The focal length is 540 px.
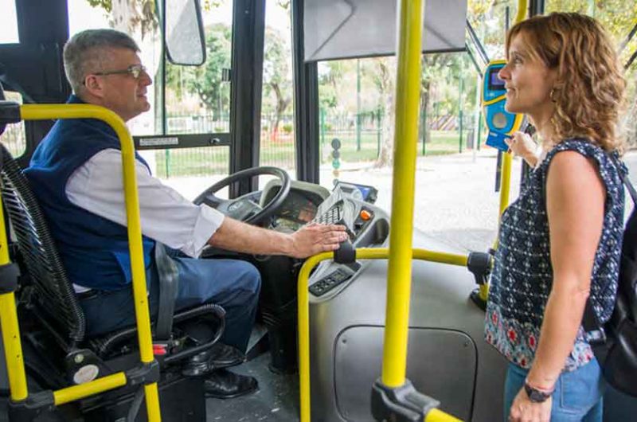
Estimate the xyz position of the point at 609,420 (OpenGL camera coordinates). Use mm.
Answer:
(796, -574, -1483)

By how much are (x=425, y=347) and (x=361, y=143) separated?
1.45m

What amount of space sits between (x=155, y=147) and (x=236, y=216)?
49 centimetres

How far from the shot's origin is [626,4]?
1.54 meters

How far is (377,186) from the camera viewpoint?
7.59ft

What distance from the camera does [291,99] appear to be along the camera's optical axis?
293 centimetres

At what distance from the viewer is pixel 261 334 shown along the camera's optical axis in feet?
7.78

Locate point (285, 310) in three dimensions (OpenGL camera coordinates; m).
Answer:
(-0.13, -0.39, -2.16)

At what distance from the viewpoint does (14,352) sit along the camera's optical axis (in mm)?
1169

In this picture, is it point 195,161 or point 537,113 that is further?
point 195,161

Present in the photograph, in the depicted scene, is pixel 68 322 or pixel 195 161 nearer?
pixel 68 322

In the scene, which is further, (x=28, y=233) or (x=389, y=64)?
(x=389, y=64)

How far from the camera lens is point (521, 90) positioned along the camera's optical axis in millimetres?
1036

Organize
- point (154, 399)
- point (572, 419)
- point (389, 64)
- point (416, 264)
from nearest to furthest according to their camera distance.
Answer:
1. point (572, 419)
2. point (154, 399)
3. point (416, 264)
4. point (389, 64)

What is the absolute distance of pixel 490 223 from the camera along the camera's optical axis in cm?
232

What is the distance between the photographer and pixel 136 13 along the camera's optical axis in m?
2.31

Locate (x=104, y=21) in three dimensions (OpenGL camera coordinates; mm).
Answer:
(-855, 756, -2170)

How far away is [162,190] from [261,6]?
58.5 inches

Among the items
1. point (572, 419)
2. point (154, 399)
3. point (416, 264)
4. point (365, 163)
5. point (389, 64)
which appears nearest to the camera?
point (572, 419)

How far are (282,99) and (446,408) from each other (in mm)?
1866

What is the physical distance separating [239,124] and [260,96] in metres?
0.18

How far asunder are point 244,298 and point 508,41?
113cm

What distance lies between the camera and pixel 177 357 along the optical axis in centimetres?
156
